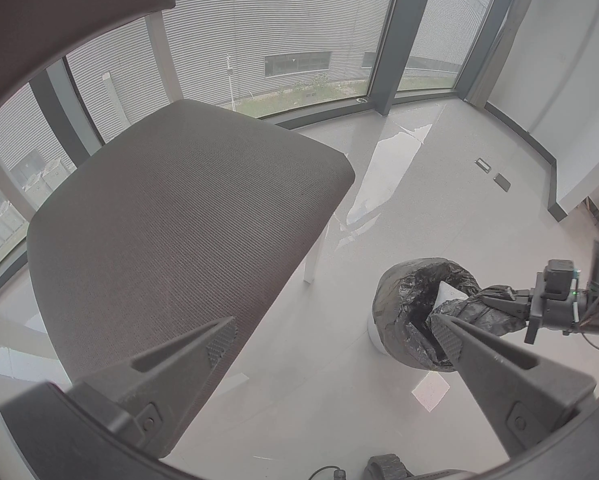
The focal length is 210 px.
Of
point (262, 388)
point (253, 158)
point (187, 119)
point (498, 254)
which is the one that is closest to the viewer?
point (253, 158)

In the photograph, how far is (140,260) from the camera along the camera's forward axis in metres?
0.17

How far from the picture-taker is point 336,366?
20.02 inches

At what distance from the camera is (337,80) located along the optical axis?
3.077ft

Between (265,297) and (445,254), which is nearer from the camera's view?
(265,297)

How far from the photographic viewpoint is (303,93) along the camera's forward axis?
3.014 feet

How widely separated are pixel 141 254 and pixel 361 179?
2.719 ft

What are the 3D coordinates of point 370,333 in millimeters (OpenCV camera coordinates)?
(188, 259, 532)

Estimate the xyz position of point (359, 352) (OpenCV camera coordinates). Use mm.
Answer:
(156, 310, 526)

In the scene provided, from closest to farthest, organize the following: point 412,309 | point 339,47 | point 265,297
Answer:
point 265,297
point 412,309
point 339,47

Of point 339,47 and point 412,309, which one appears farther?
point 339,47

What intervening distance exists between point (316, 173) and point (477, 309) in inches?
9.70

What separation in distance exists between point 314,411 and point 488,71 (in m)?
2.85

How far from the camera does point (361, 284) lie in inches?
24.42

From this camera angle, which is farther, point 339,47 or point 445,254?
point 339,47

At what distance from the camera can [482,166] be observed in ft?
3.17

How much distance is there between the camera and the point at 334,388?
0.48 metres

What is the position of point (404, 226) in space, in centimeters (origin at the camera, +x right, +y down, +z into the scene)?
(39.4, -4.7, 72.7)

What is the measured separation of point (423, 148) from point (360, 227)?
0.72 metres

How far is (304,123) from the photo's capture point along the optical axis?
3.186ft

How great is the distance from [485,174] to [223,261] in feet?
4.78

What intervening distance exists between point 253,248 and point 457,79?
2.72 m

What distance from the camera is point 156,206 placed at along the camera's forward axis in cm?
19.1
